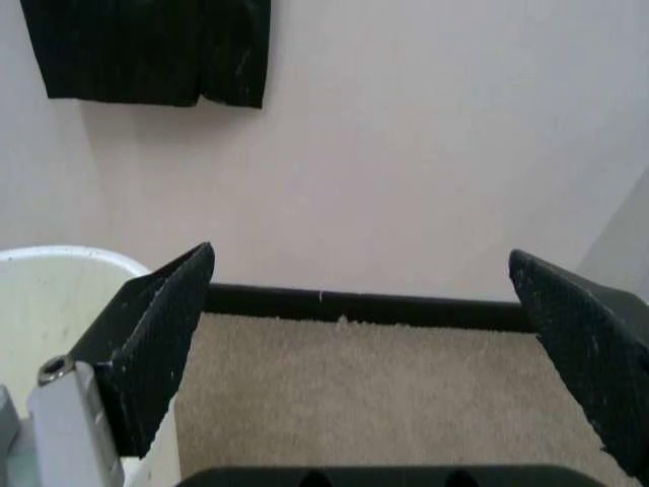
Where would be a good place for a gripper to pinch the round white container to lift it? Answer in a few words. By its rim
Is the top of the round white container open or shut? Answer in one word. Open
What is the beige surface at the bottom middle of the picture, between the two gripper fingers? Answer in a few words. A carpeted floor
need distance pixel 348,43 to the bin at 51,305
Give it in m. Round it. 0.43 m
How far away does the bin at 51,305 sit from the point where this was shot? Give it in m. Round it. 0.30 m
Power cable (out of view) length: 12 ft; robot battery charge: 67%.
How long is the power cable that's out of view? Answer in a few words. 12 ft
